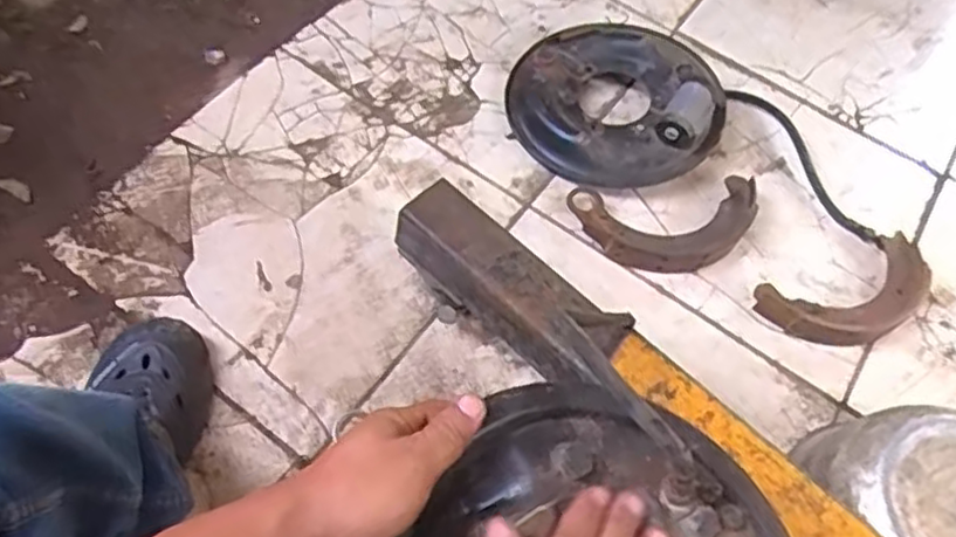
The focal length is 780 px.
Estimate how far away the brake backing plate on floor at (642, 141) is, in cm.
100.9
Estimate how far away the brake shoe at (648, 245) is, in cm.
93.4
